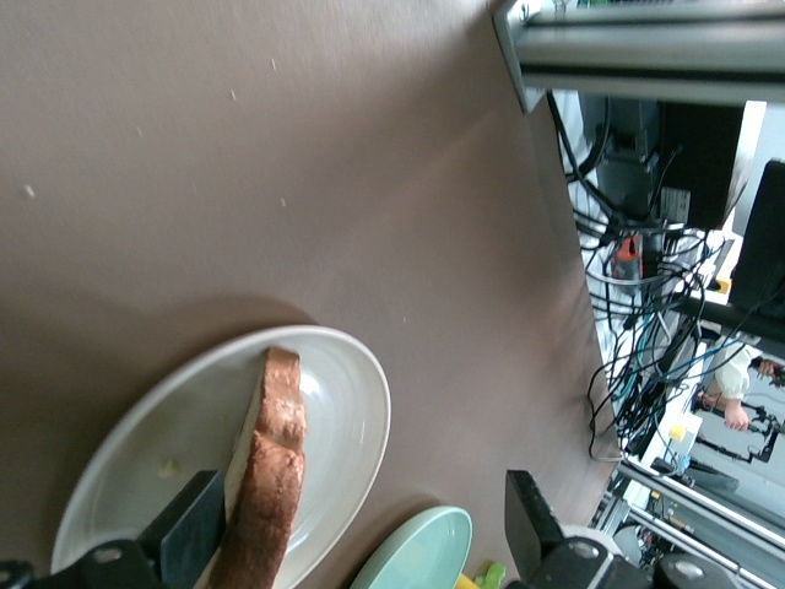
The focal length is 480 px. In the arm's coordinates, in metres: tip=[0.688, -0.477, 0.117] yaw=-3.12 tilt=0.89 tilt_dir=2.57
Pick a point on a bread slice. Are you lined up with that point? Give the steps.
Bread slice: at (265, 471)
Going straight down, the gripper lands at: (283, 408)
Error right in the image ≈ -0.023 m
Error up in the image ≈ 0.002 m
Image right, in the arm's axes = (cos(yaw), sin(yaw)) = (cos(-3.12), sin(-3.12)) = (-1.000, -0.022)
Image up, in the arm's axes = (-sin(yaw), cos(yaw)) = (0.022, -1.000)
Move = error right × image right + error up × image up = -0.023 × (-1.000, -0.022) + 0.002 × (0.022, -1.000) = (0.023, -0.001) m
New position = tip + move = (0.688, -0.477) + (0.023, -0.001) = (0.711, -0.478) m
Distance to move = √(0.023² + (-0.001)²) = 0.023 m
Lined up (within 0.02 m)? 0.023 ≥ 0.02, so no
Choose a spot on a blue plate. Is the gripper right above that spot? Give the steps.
Blue plate: at (423, 555)
Going straight down, the gripper lands at: (283, 408)
Error right in the image ≈ 0.155 m
Error up in the image ≈ -0.358 m
Image right, in the arm's axes = (cos(yaw), sin(yaw)) = (cos(-3.12), sin(-3.12)) = (-1.000, -0.022)
Image up, in the arm's axes = (-sin(yaw), cos(yaw)) = (0.022, -1.000)
Move = error right × image right + error up × image up = 0.155 × (-1.000, -0.022) + (-0.358) × (0.022, -1.000) = (-0.163, 0.355) m
New position = tip + move = (0.688, -0.477) + (-0.163, 0.355) = (0.525, -0.122) m
Distance to move = √((-0.163)² + 0.355²) = 0.391 m
Lined up (within 0.02 m)? 0.391 ≥ 0.02, so no
